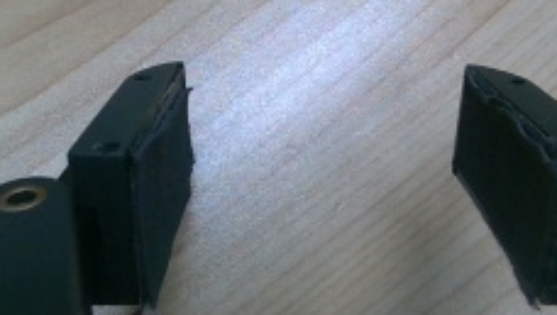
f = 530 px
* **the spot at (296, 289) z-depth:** 11.0 centimetres
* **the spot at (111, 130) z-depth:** 7.6 centimetres
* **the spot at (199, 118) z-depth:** 11.7 centimetres
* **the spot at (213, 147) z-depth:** 11.6 centimetres
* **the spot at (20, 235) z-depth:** 6.5 centimetres
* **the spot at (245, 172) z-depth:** 11.5 centimetres
